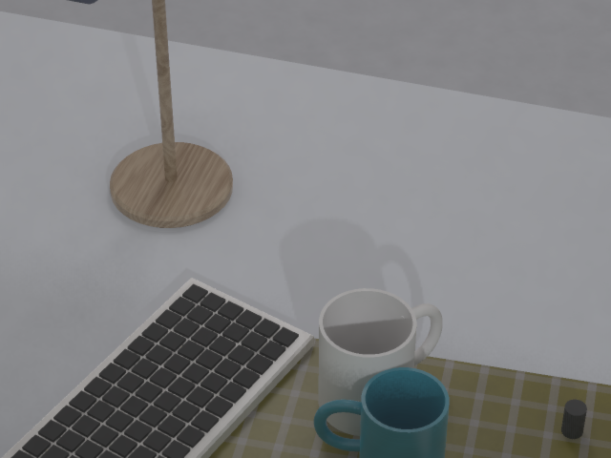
Check whether the distance from the camera to pixel (99, 371) is below 0.8 meters.
A: No B: Yes
A

Estimate the distance between the camera and the mug at (368, 334).
A: 0.69 meters B: 5.28 meters C: 1.36 meters D: 2.68 meters
C

Need depth of the cap at (574, 419) from the camera.
A: 0.75 meters B: 1.32 meters C: 0.42 meters
B

